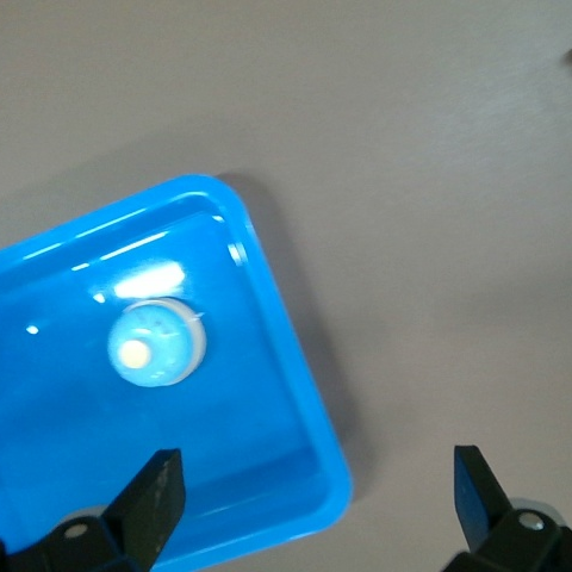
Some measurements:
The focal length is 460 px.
fingertips to the blue tray at (61, 431)	294 mm
